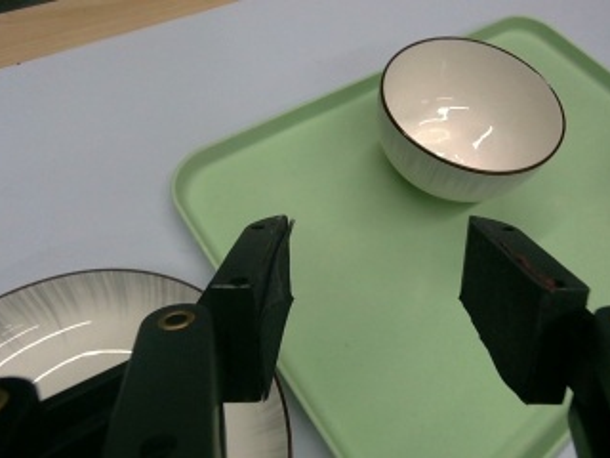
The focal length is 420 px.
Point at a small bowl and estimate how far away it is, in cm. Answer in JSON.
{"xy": [469, 107], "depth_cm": 29.8}
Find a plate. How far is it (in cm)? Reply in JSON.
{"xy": [50, 334], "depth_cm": 21.1}
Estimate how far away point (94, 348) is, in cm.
21.5
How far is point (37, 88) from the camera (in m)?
0.299
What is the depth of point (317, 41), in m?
0.363
